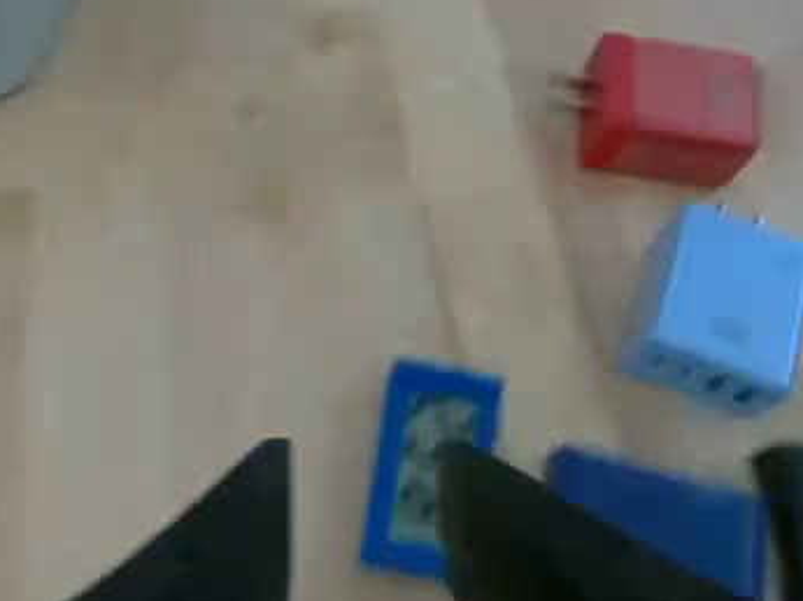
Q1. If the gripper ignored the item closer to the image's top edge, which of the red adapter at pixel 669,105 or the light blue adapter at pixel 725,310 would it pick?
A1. the light blue adapter

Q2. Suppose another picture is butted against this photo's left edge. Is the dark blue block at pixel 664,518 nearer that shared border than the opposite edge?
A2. no

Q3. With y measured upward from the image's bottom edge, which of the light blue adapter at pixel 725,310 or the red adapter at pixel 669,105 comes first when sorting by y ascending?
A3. the light blue adapter

